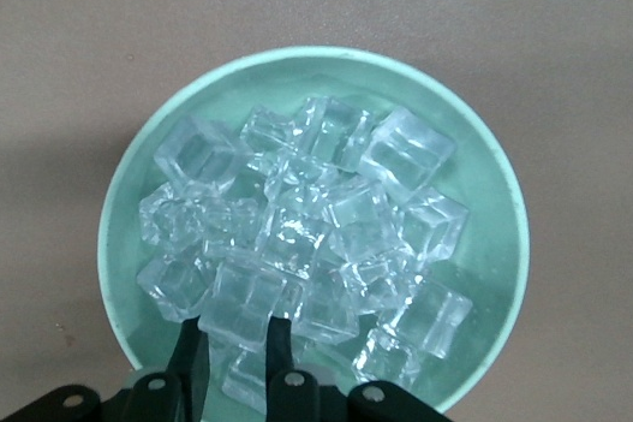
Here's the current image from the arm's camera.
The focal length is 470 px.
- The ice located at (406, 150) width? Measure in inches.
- About 1.0 inches.
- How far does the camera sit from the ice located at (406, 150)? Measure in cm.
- It's roughly 15.3 centimetres from the lens.
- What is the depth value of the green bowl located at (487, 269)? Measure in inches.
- Somewhere near 6.0 inches.
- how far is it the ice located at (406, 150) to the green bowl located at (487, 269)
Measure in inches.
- Straight line: 1.9 inches.
